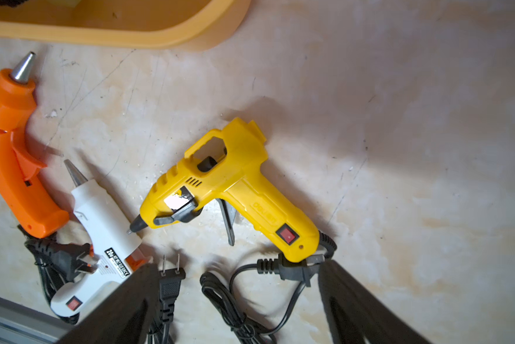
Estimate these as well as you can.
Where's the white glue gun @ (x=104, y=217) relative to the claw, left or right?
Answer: left
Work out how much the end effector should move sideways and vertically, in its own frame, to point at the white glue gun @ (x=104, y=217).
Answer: 12.0 cm left, 3.1 cm down
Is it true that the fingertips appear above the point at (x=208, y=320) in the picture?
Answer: yes
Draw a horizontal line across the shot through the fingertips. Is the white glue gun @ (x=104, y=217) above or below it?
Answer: above
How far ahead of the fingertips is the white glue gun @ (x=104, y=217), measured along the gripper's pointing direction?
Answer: approx. 7.7 cm
